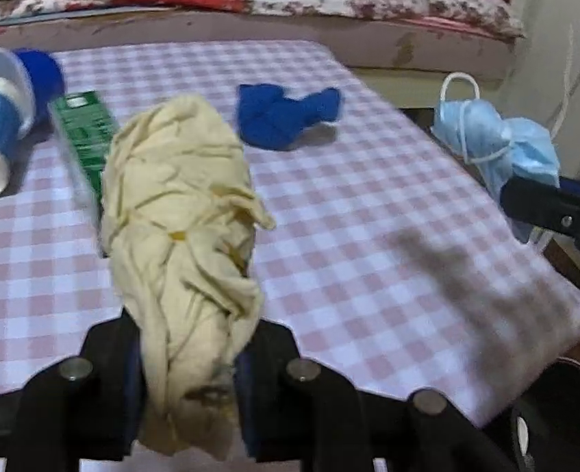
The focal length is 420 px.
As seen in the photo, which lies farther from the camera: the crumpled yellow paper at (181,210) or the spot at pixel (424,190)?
The spot at pixel (424,190)

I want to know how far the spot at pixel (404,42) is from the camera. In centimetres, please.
About 76.4 centimetres

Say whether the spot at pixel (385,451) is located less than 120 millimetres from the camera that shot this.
Yep

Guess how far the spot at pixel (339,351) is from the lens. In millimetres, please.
About 231 millimetres

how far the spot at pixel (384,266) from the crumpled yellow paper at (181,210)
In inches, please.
About 8.0 inches

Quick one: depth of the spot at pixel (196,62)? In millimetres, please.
About 470 millimetres

